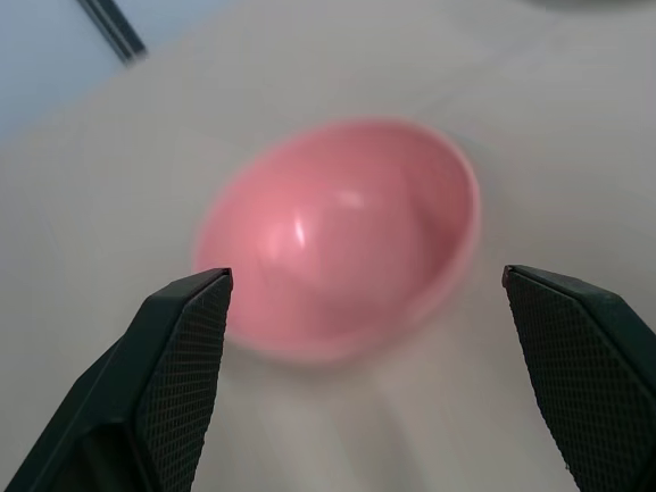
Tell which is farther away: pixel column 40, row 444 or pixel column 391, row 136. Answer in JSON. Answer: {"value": "pixel column 391, row 136"}
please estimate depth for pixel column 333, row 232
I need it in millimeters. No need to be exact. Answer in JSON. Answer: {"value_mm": 261}
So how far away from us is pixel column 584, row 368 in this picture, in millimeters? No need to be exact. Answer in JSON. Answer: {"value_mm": 71}
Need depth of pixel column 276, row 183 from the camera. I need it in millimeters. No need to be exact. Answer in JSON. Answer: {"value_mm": 267}
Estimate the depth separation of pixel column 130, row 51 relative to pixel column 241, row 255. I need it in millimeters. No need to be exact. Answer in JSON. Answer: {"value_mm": 485}
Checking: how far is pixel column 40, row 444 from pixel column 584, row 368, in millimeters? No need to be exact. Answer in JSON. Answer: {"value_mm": 79}
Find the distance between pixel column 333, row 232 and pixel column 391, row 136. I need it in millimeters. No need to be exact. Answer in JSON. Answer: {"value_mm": 63}
